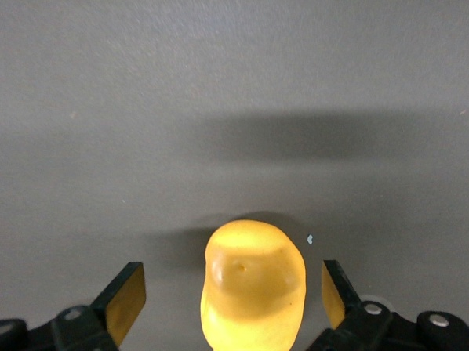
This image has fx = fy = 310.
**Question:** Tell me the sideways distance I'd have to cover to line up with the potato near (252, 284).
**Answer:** Roughly 1 centimetre to the right.

